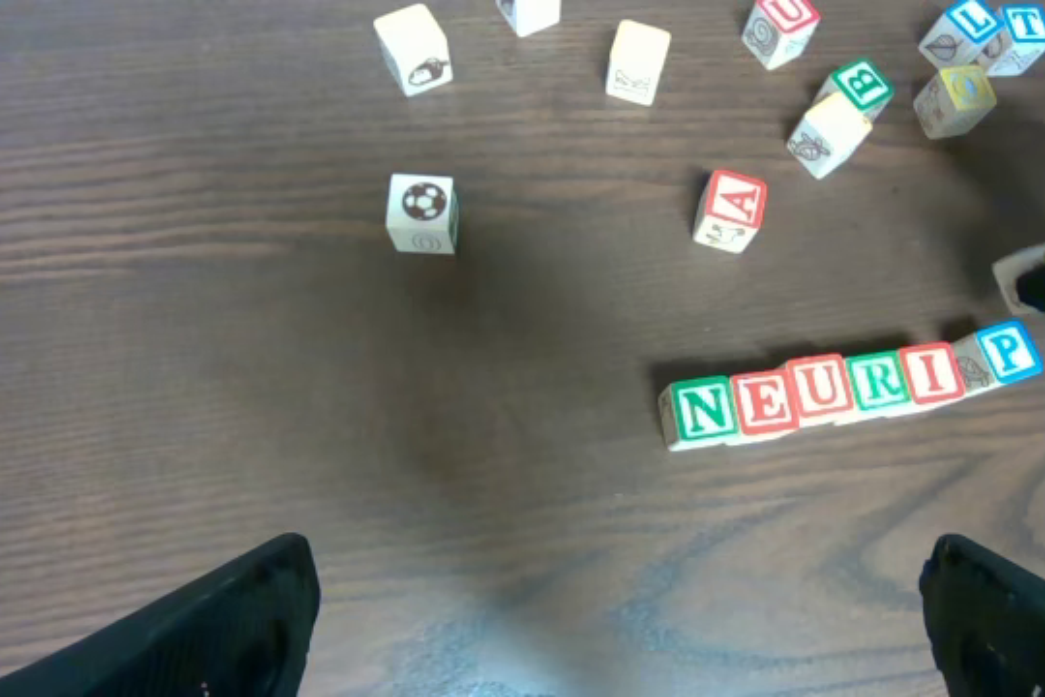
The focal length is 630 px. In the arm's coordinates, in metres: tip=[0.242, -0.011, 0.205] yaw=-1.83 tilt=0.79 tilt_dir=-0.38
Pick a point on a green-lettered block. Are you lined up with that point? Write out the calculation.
Green-lettered block: pixel (697, 399)
Where the gripper would land if lowered vertically: (555, 566)
Offset right in the picture ≈ 0.062 m
Offset up in the picture ≈ 0.074 m
Picture right, in the arm's axes = (cos(yaw), sin(yaw)) = (cos(-1.83), sin(-1.83)) = (-0.256, -0.967)
Picture up, in the arm's axes = (-sin(yaw), cos(yaw)) = (0.967, -0.256)
Move = offset right · picture right + offset up · picture up = 0.062 · (-0.256, -0.967) + 0.074 · (0.967, -0.256) = (0.056, -0.079) m
New position = tip + move = (0.242, -0.011) + (0.056, -0.079) = (0.298, -0.090) m
Length of the move = √(0.056² + (-0.079)²) = 0.097 m
Lined up (within 0.02 m)? 0.097 ≥ 0.02, so no
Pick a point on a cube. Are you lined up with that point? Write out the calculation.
Cube: pixel (422, 206)
Where the gripper would land if lowered vertically: (555, 566)
Offset right in the picture ≈ -0.073 m
Offset up in the picture ≈ 0.166 m
Picture right, in the arm's axes = (cos(yaw), sin(yaw)) = (cos(-1.83), sin(-1.83)) = (-0.256, -0.967)
Picture up, in the arm's axes = (-sin(yaw), cos(yaw)) = (0.967, -0.256)
Move = offset right · picture right + offset up · picture up = -0.073 · (-0.256, -0.967) + 0.166 · (0.967, -0.256) = (0.179, 0.028) m
New position = tip + move = (0.242, -0.011) + (0.179, 0.028) = (0.421, 0.017) m
Length of the move = √(0.179² + 0.028²) = 0.181 m
Lined up (within 0.02 m)? 0.181 ≥ 0.02, so no
